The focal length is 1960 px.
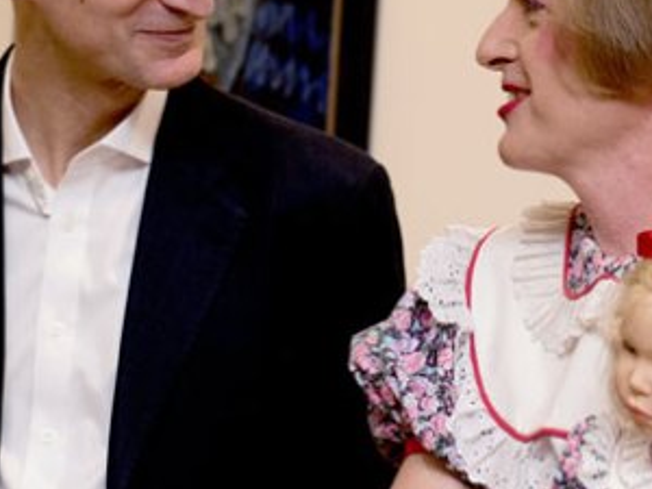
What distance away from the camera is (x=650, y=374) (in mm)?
1477

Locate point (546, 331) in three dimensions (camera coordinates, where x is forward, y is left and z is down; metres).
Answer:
(1.72, -0.19, 0.08)

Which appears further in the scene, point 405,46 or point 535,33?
point 405,46

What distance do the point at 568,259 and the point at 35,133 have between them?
0.81 metres

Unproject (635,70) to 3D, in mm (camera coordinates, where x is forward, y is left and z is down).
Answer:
(1623, -257, -145)

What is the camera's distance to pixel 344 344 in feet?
7.45

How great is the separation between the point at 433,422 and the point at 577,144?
278 millimetres

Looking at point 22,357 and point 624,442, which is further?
point 22,357

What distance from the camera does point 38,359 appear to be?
7.31 feet

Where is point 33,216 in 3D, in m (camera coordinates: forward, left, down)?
(2.30, 0.34, -0.03)

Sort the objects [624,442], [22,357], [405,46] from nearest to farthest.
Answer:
[624,442], [22,357], [405,46]

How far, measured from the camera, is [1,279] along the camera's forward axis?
7.41ft

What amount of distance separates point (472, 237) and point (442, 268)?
0.16 ft

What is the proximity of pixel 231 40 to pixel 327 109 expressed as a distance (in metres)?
0.24

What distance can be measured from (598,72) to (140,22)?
2.46 feet

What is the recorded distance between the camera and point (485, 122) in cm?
324

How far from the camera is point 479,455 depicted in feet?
5.56

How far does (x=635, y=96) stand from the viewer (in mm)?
1652

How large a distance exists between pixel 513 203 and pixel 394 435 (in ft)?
4.58

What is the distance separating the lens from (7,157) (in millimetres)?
2313

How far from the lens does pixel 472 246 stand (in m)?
1.83

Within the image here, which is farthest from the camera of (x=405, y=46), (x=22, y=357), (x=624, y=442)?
(x=405, y=46)
